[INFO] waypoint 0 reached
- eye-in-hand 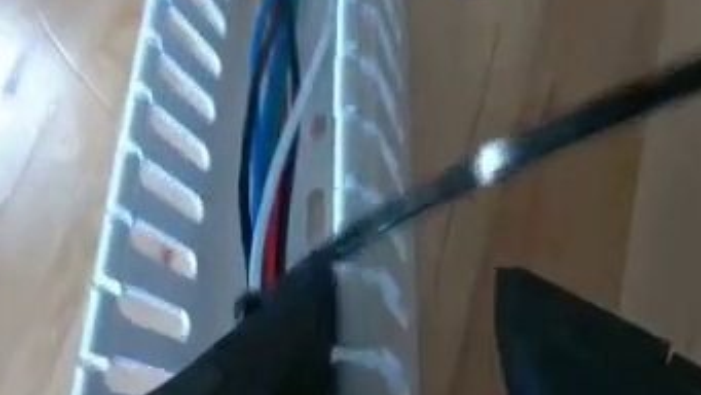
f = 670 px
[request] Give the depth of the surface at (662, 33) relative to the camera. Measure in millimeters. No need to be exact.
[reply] 162 millimeters
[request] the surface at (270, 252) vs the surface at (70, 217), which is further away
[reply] the surface at (70, 217)
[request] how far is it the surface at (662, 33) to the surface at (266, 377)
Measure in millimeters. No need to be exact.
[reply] 140 millimeters
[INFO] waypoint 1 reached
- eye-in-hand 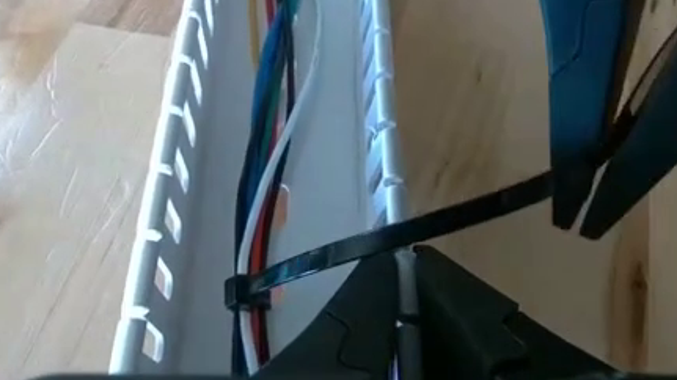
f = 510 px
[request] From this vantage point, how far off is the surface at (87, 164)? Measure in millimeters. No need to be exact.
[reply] 181 millimeters
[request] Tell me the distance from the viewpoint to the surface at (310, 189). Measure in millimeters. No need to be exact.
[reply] 158 millimeters
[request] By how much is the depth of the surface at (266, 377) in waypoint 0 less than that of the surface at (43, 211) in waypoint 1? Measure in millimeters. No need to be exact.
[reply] 106 millimeters
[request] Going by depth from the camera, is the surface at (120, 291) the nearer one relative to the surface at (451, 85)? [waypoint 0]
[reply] yep
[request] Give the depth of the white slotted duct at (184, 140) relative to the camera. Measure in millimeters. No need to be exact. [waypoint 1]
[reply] 167 millimeters
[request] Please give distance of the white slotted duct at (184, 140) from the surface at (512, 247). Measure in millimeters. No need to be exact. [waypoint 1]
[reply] 109 millimeters
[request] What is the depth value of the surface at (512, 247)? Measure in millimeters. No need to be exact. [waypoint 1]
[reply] 151 millimeters
